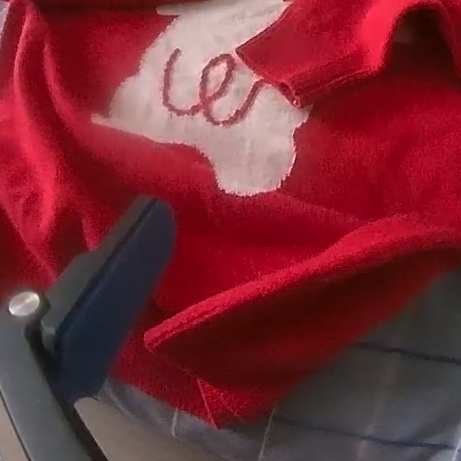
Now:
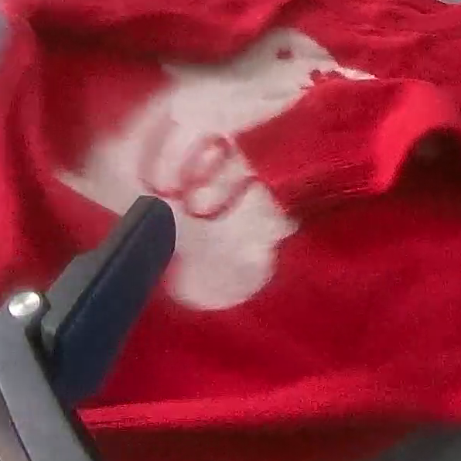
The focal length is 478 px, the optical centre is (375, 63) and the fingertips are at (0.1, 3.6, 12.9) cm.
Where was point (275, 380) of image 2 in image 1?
[319, 245]
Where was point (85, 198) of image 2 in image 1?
[118, 131]
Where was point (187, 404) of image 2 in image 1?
[247, 285]
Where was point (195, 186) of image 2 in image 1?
[212, 99]
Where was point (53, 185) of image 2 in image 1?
[85, 129]
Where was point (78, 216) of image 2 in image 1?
[114, 149]
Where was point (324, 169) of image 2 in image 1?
[321, 64]
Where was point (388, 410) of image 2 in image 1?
[426, 252]
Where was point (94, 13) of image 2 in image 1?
out of view
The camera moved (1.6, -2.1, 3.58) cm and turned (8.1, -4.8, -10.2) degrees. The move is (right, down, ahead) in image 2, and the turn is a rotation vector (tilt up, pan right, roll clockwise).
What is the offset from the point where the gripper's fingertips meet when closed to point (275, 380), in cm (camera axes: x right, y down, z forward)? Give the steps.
Match in image 1: (319, 245)
Lens distortion: too large to triangulate
Depth ≈ 16.2 cm
Right of the camera ≈ -4.1 cm
Down from the camera ≈ 13.0 cm
Offset = (right, down, depth) - fingertips = (-4.1, 13.0, 16.2) - (0.1, 3.6, 12.9) = (-4.2, 9.4, 3.3) cm
Between the fingers? no
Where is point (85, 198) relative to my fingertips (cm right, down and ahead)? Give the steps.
Match in image 1: (118, 131)
Lens distortion: too large to triangulate
Depth ≈ 19.1 cm
Right of the camera ≈ -13.8 cm
Down from the camera ≈ 6.4 cm
Offset = (right, down, depth) - fingertips = (-13.8, 6.4, 19.1) - (0.1, 3.6, 12.9) = (-13.9, 2.8, 6.2) cm
Between the fingers? no
